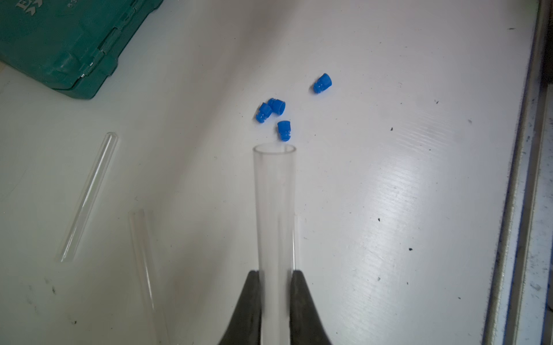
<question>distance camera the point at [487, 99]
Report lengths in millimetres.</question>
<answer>approx. 233 millimetres</answer>
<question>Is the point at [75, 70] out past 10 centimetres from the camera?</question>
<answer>yes</answer>
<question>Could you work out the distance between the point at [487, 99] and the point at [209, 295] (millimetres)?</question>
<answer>approx. 388 millimetres</answer>
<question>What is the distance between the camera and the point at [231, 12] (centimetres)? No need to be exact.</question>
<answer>approx. 29 centimetres</answer>
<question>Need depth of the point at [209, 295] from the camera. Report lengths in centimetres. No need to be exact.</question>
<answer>approx. 21 centimetres</answer>
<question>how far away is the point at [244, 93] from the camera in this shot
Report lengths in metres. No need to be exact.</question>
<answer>approx. 0.26 metres</answer>
